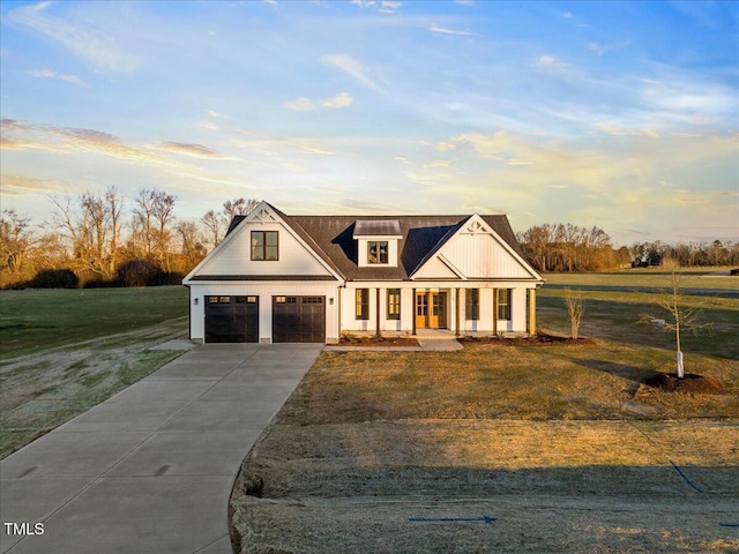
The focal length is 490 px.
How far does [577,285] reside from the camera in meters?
65.1

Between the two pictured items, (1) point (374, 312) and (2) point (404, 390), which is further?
(1) point (374, 312)

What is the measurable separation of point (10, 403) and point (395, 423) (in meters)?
11.2

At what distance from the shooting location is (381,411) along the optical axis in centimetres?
1253

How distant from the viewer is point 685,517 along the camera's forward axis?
6570 millimetres

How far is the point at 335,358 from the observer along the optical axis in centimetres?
1912

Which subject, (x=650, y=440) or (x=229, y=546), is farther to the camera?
(x=650, y=440)

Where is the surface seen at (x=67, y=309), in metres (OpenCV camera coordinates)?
(-25.16, 2.74, 40.44)

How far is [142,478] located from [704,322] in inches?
1263

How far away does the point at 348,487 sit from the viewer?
820 cm

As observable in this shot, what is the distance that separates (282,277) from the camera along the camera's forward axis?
22.2 m

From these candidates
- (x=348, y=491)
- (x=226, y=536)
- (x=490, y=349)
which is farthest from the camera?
(x=490, y=349)

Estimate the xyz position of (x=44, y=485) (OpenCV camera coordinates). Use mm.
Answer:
(-5536, 3550, 8266)

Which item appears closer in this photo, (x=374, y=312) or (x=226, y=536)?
(x=226, y=536)

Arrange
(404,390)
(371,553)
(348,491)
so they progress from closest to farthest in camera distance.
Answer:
(371,553)
(348,491)
(404,390)

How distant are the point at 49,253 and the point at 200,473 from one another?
77.2 m

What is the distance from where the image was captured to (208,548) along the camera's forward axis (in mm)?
6164

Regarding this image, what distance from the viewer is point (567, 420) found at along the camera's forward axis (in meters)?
11.7

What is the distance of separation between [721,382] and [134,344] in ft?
75.4

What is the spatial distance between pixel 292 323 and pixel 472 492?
50.0 feet

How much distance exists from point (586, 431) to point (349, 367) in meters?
8.72

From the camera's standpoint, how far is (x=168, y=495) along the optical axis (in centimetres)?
776

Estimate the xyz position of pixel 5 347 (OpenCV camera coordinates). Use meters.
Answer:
(-17.70, 3.45, 23.58)
